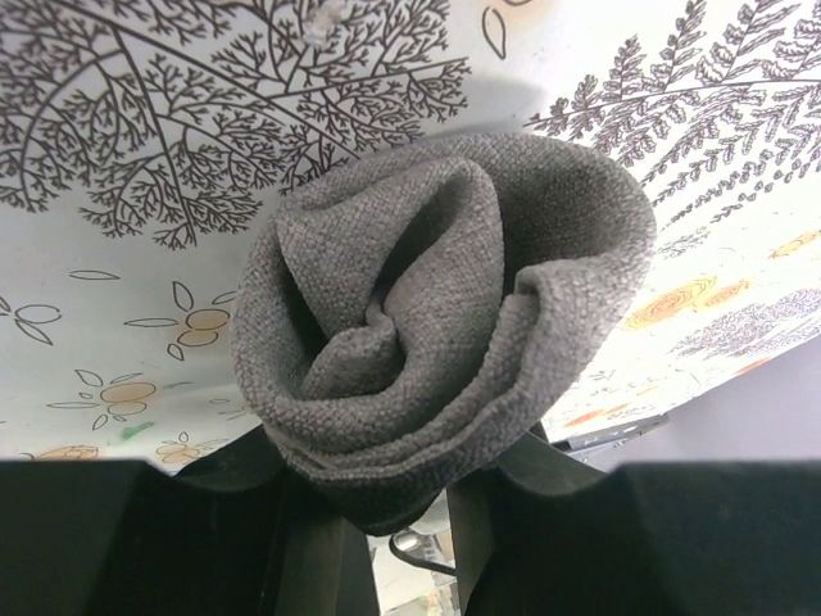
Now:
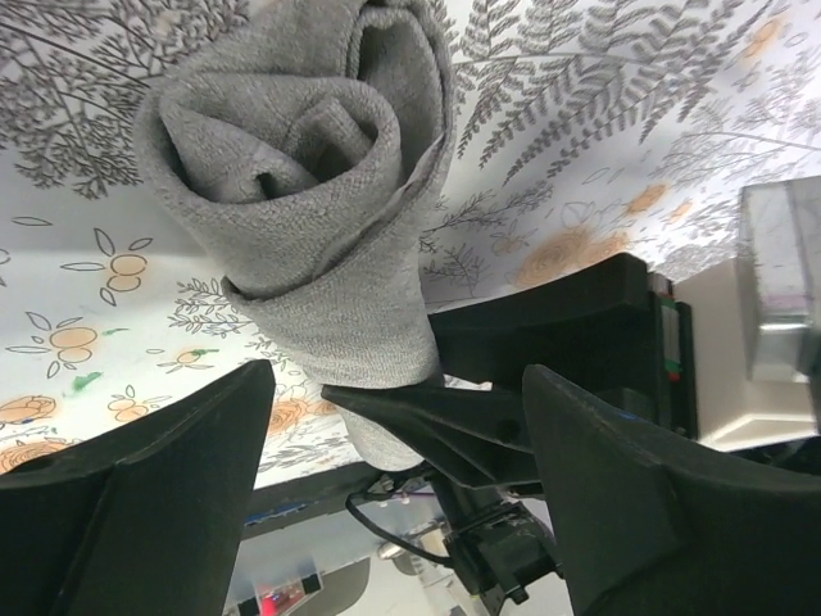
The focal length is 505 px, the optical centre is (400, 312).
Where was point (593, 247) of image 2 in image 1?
[716, 290]
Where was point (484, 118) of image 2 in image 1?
[677, 157]
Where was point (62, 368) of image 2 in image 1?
[110, 421]
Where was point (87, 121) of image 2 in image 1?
[188, 153]
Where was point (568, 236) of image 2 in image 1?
[698, 282]
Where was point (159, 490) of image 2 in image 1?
on the gripper
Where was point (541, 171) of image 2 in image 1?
[708, 216]
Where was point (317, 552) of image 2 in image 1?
hidden
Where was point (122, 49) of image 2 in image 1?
[257, 55]
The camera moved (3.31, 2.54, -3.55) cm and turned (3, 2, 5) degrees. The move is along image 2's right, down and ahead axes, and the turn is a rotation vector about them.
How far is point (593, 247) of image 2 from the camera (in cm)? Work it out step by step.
In image 1: (716, 290)
Lens distortion: small
Without the rotation = (716, 290) rotated by (-3, -2, -5) degrees = (689, 291)
Parallax in x = 689 − 593 = 96 px
Pixels from centre = 689 − 400 = 289 px
Depth = (focal length × move right − pixels from centre × move ahead) / parallax = (505 × 3.31 − 289 × (-3.55)) / 96 = (1671.55 − (-1025.95)) / 96 = 2697.5 / 96 = 28.1 cm
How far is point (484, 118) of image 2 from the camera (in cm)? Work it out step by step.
In image 1: (677, 157)
Lens distortion: small
Without the rotation = (677, 157) rotated by (-3, -2, -5) degrees = (638, 166)
Parallax in x = 638 − 484 = 154 px
Pixels from centre = 638 − 400 = 238 px
Depth = (focal length × move right − pixels from centre × move ahead) / parallax = (505 × 3.31 − 238 × (-3.55)) / 154 = (1671.55 − (-844.9)) / 154 = 2516.45 / 154 = 16.3 cm
